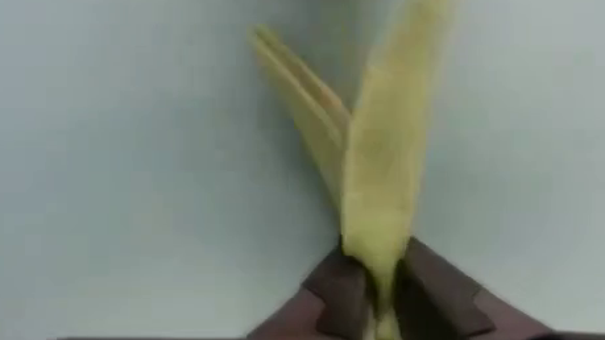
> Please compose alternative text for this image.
A blurry close-up of dark gripper fingers with a yellowish, strip-like object between them against a pale background.
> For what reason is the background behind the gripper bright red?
It is pale grey-blue, not red.
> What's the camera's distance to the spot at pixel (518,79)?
9.3 cm.
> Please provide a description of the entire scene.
The photograph is blurry and shows a yellowish, strip-like object between the dark fingers of a gripper at the bottom of the view. The object divides into more than one narrow piece toward the top. The background is a plain, pale grey-blue surface.
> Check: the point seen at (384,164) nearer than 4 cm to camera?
Nope.
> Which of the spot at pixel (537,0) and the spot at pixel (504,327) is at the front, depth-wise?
The spot at pixel (504,327).
